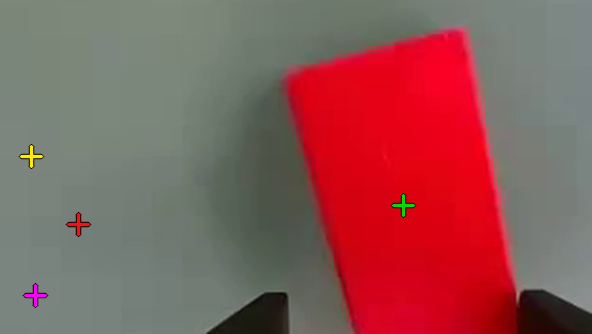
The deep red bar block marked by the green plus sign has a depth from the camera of 10.3 cm.
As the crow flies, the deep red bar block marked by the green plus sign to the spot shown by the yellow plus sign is 7.3 cm.
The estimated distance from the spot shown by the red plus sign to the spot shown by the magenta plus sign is 1.8 cm.
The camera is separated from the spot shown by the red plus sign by 12.8 cm.
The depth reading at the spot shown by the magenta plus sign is 13.1 cm.
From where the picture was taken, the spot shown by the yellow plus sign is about 12.6 cm away.
